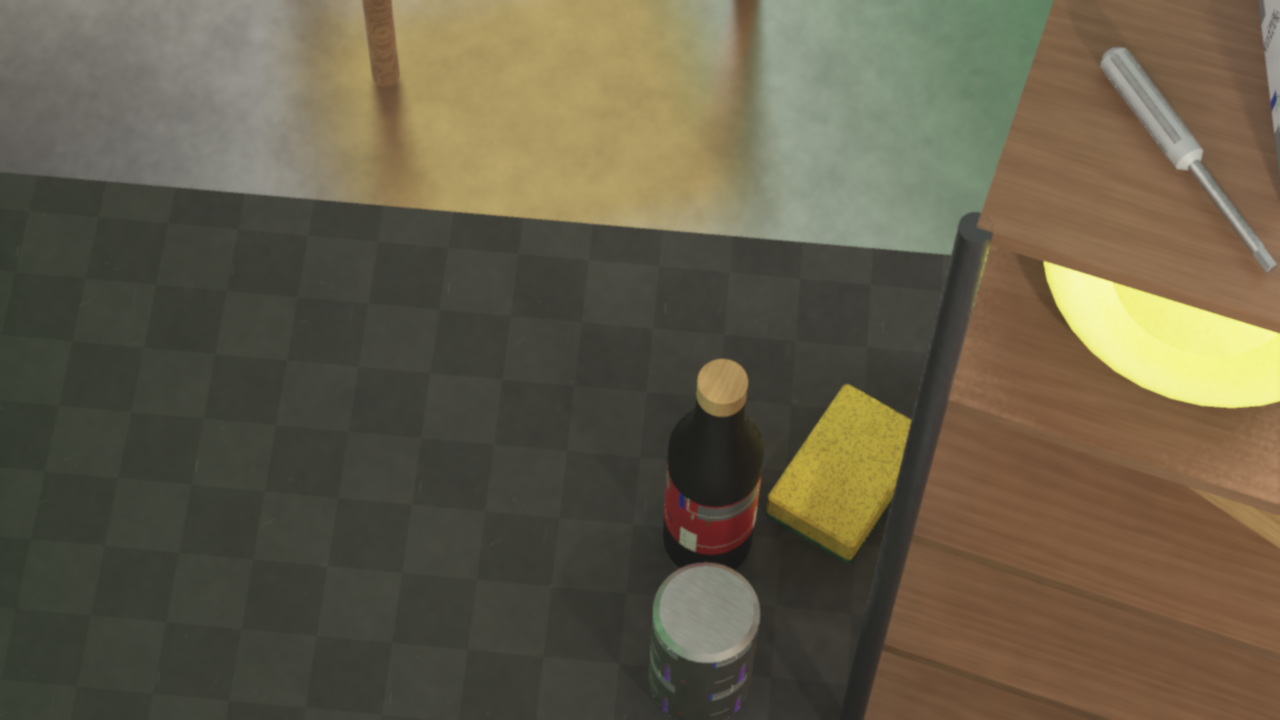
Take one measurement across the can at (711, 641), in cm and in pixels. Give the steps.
Real size ≈ 6.4 cm
Edge pixels: (651, 639), (755, 644)
Size in pixels = √((755 - 651)² + (644 - 639)²) = 104 px
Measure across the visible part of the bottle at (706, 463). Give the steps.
Real size ≈ 5.8 cm
Edge pixels: (667, 461), (761, 467)
Size in pixels = √((761 - 667)² + (467 - 461)²) = 94 px
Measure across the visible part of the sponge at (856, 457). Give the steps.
Real size ≈ 10.7 cm
Edge pixels: (803, 538), (889, 408)
Size in pixels = √((889 - 803)² + (538 - 408)²) = 156 px
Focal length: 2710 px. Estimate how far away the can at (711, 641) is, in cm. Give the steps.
Distance = focal length × real size / size in pixels = 2710 × 6.4 / 104 = 166.8 cm
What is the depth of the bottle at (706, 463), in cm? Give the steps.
Distance = focal length × real size / size in pixels = 2710 × 5.8 / 94 = 167.2 cm
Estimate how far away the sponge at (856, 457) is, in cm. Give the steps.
Distance = focal length × real size / size in pixels = 2710 × 10.7 / 156 = 185.9 cm
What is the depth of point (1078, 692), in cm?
158.7
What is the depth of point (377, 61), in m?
2.663
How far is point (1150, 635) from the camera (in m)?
1.604
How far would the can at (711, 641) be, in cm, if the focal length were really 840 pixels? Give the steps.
Distance = focal length × real size / size in pixels = 840 × 6.4 / 104 = 51.7 cm
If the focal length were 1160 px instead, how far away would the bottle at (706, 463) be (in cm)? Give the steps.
Distance = focal length × real size / size in pixels = 1160 × 5.8 / 94 = 71.6 cm
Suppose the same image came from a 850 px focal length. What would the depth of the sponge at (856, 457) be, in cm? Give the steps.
Distance = focal length × real size / size in pixels = 850 × 10.7 / 156 = 58.3 cm
